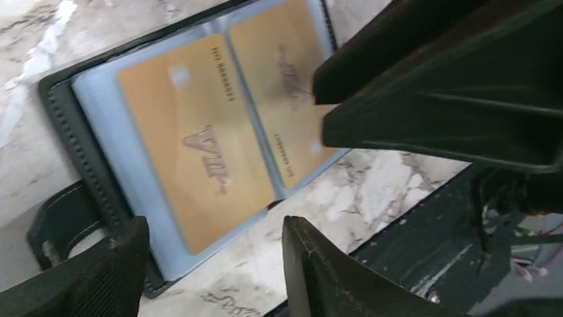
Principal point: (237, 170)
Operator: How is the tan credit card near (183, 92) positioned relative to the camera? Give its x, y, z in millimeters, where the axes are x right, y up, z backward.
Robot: -23, 33, -189
